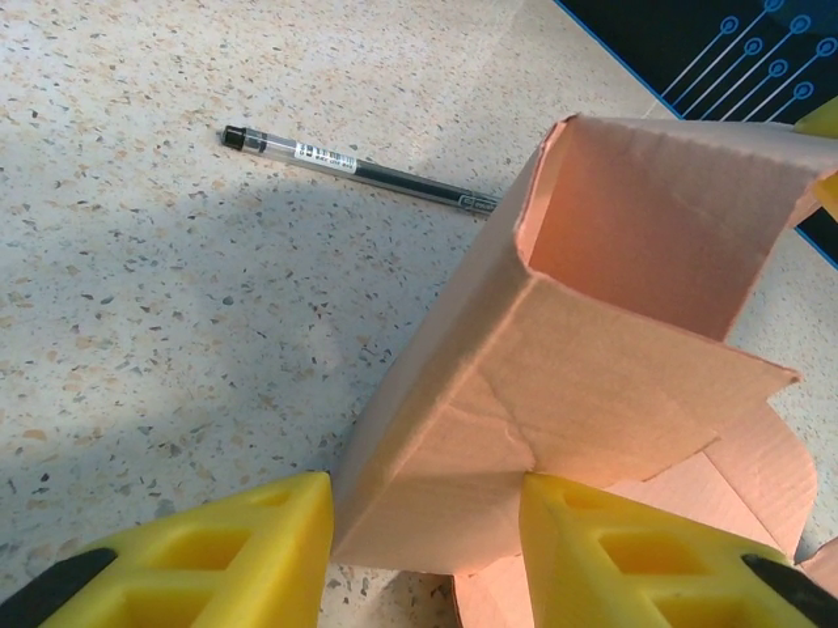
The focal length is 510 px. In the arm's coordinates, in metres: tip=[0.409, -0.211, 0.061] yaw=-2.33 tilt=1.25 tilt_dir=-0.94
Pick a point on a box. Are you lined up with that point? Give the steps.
Box: pixel (589, 380)
Spot straight below the gripper: (425, 500)
Gap right in the image ≈ 0.006 m
Gap up in the image ≈ 0.004 m
Image right, in the arm's axes = (cos(yaw), sin(yaw)) = (cos(-2.33), sin(-2.33)) = (-0.688, -0.725)
Image up, in the arm's axes = (-sin(yaw), cos(yaw)) = (0.725, -0.688)
Move = gap right × image right + gap up × image up = 0.006 × (-0.688, -0.725) + 0.004 × (0.725, -0.688) = (-0.001, -0.007) m
Goal = tip + move = (0.409, -0.211) + (-0.001, -0.007) = (0.408, -0.218) m
Length of the move = √((-0.001)² + (-0.007)²) = 0.007 m
Lined up (within 0.02 m)? 0.007 < 0.02, so yes
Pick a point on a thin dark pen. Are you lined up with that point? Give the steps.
Thin dark pen: pixel (360, 166)
Spot straight below the gripper: (425, 500)
Gap right in the image ≈ -0.012 m
Gap up in the image ≈ 0.152 m
Image right, in the arm's axes = (cos(yaw), sin(yaw)) = (cos(-2.33), sin(-2.33)) = (-0.688, -0.725)
Image up, in the arm's axes = (-sin(yaw), cos(yaw)) = (0.725, -0.688)
Move = gap right × image right + gap up × image up = -0.012 × (-0.688, -0.725) + 0.152 × (0.725, -0.688) = (0.118, -0.096) m
Goal = tip + move = (0.409, -0.211) + (0.118, -0.096) = (0.527, -0.307) m
Length of the move = √(0.118² + (-0.096)²) = 0.152 m
Lined up (within 0.02 m)? 0.152 ≥ 0.02, so no
